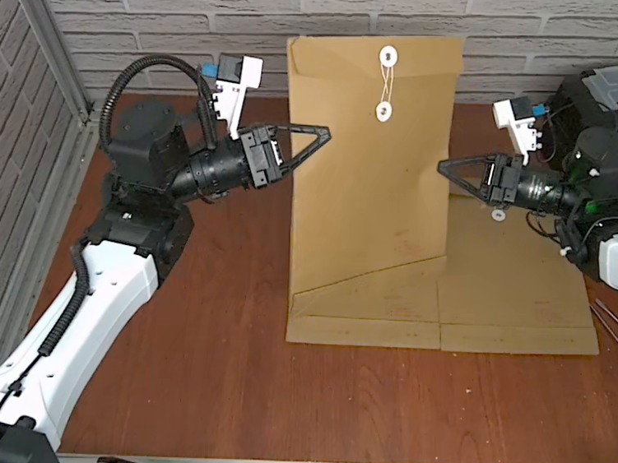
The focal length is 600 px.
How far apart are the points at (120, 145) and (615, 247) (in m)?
0.521
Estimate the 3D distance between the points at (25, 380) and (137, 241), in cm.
15.3
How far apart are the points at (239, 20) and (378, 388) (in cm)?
68.7
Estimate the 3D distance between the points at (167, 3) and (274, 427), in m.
0.744
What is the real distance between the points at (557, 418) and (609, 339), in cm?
15.7
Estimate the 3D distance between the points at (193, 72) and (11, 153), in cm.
57.6
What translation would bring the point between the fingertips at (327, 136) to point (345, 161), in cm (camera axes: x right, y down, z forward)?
2.0, 2.8, 0.5
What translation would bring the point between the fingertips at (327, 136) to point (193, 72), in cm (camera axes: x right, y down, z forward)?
-13.7, -6.3, -6.2
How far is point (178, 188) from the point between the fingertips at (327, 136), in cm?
17.4
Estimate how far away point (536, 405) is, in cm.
86.2
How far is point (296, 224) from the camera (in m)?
0.689
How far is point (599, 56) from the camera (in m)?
1.179
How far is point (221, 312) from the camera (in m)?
0.954
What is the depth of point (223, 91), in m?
0.643
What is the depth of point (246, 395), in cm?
86.8
